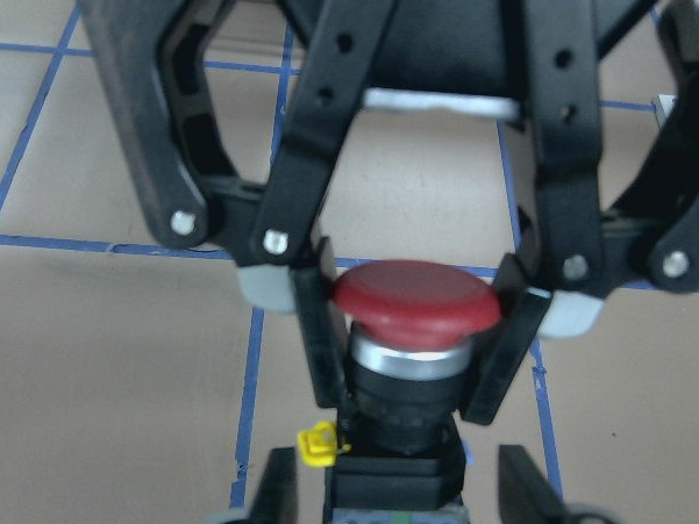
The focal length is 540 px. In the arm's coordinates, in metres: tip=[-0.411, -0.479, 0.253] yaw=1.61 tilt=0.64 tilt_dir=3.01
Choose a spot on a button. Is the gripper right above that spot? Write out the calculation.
Button: pixel (414, 306)
Going straight down, the gripper lands at: (395, 474)
Error right in the image ≈ -0.006 m, after correcting for the viewing angle (in raw pixels, the point is right of the landing spot)
Error up in the image ≈ 0.022 m
Image right, in the arm's axes = (cos(yaw), sin(yaw)) = (cos(1.61), sin(1.61)) = (-0.039, 0.999)
Image up, in the arm's axes = (-sin(yaw), cos(yaw)) = (-0.999, -0.039)
Move = error right × image right + error up × image up = -0.006 × (-0.039, 0.999) + 0.022 × (-0.999, -0.039) = (-0.022, -0.007) m
Target = tip + move = (-0.411, -0.479) + (-0.022, -0.007) = (-0.433, -0.486) m
Length of the move = √((-0.022)² + (-0.007)²) = 0.023 m
Lined up (within 0.02 m)? 0.023 ≥ 0.02, so no
